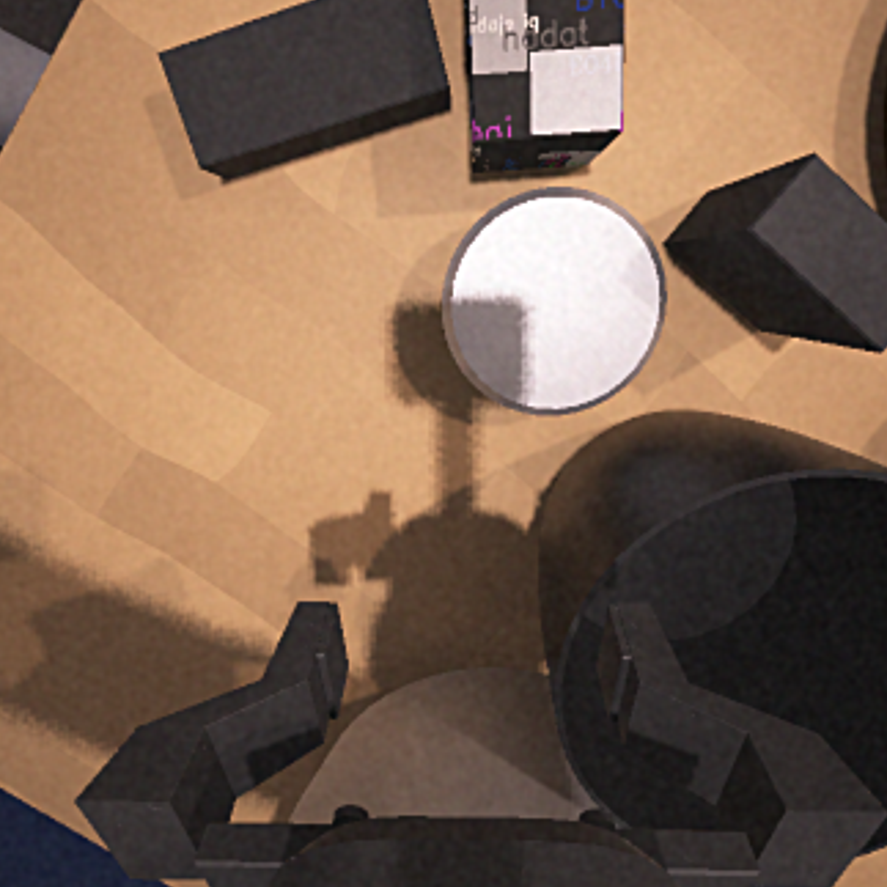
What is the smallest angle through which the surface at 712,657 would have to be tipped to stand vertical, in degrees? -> 10
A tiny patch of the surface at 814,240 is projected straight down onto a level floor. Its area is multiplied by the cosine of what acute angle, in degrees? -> 0
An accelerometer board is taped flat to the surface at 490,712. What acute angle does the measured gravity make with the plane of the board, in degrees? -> 11
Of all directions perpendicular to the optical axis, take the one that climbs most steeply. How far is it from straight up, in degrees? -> 73
